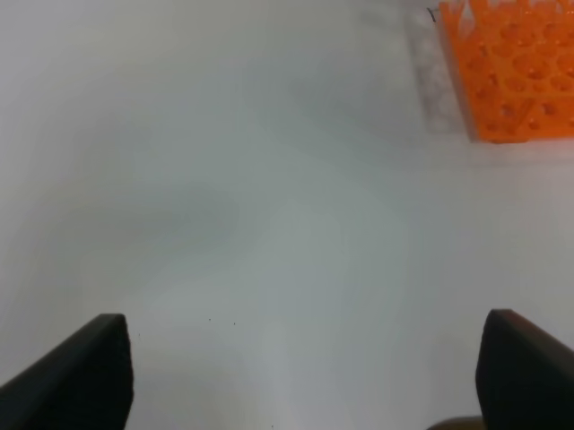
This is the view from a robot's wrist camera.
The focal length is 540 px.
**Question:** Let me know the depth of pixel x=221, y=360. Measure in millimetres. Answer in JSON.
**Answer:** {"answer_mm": 336}

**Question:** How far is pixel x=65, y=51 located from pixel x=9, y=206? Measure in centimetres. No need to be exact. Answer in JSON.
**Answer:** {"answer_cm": 15}

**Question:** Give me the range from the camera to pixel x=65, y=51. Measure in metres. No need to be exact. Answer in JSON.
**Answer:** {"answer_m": 0.47}

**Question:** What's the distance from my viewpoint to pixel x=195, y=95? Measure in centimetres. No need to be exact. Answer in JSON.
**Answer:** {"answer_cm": 45}

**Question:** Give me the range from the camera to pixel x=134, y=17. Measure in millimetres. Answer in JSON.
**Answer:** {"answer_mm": 492}

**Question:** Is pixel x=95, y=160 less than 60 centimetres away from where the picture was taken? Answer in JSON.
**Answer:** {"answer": true}

